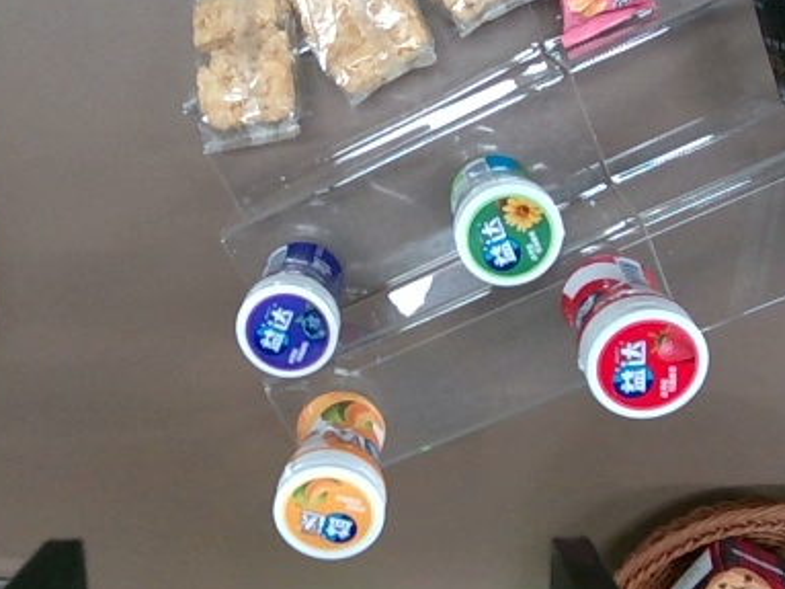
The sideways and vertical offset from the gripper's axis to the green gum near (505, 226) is 2.9 inches to the right and 1.8 inches up.
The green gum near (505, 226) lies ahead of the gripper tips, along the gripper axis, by 10.2 inches.
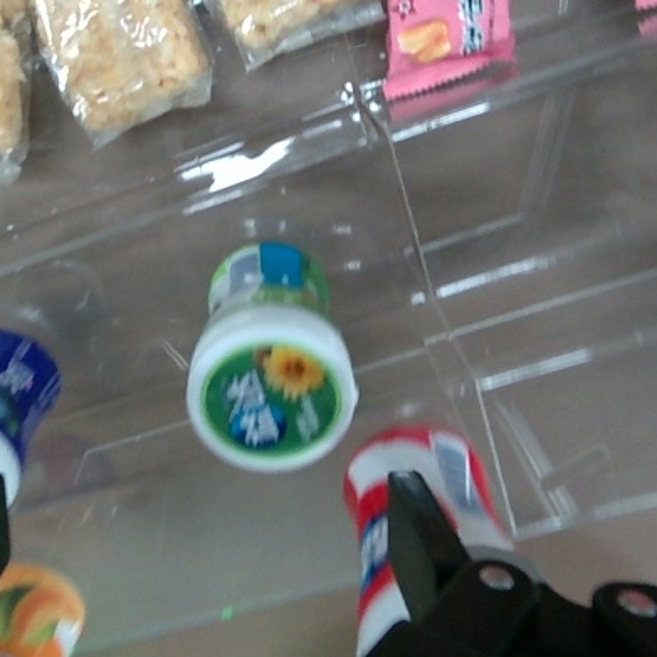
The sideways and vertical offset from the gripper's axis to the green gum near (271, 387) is 0.7 inches to the right and 0.2 inches up.
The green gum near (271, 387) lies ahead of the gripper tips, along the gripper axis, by 2.1 inches.
